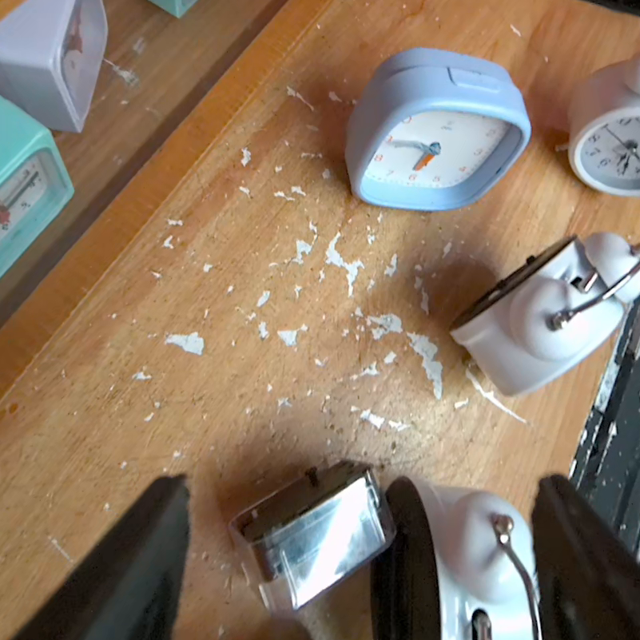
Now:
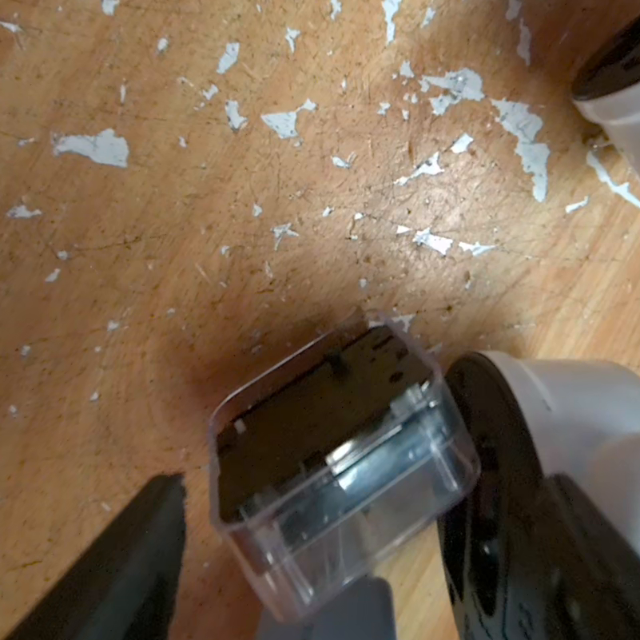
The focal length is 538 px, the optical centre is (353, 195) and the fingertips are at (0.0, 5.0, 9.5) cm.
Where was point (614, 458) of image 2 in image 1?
[459, 503]
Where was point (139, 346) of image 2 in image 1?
[189, 470]
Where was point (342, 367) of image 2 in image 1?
[315, 479]
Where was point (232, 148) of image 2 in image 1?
[259, 348]
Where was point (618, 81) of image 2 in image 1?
[466, 320]
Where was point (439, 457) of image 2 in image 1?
[373, 518]
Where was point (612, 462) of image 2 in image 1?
[457, 505]
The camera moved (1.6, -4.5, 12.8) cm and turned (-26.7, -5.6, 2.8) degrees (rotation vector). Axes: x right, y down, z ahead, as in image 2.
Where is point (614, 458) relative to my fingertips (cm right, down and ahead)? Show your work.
Same point in image 1: (459, 503)
Lens distortion: small
With the camera's turn undone = (459, 503) rotated by (26.7, 5.6, -2.8) degrees = (506, 221)
Shift in y = 221 - 458 = -237 px
Pixels from centre = 221 - 195 = 26 px
Depth = (focal length · move down - pixels from centre · move ahead) / shift = (538 · (-4.5) - 26 · 12.8) / (-237) = (-2421 - 332.8) / (-237) = -2753.8 / (-237) = 11.6 cm
Right of the camera ≈ 5.6 cm
Down from the camera ≈ 5.3 cm
Offset = (right, down, depth) - fingertips = (5.6, 5.3, 11.6) - (0.0, 5.0, 9.5) = (5.6, 0.3, 2.1) cm
Between the fingers? no
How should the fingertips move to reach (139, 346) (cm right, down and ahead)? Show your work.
Same point in image 1: (189, 470)
Lens distortion: small, but non-square pixels can throw off triangulation
Depth by eye ≈ 15.7 cm
Right of the camera ≈ -6.3 cm
Down from the camera ≈ 4.1 cm
Offset = (right, down, depth) - fingertips = (-6.3, 4.1, 15.7) - (0.0, 5.0, 9.5) = (-6.3, -0.9, 6.2) cm
Between the fingers? no
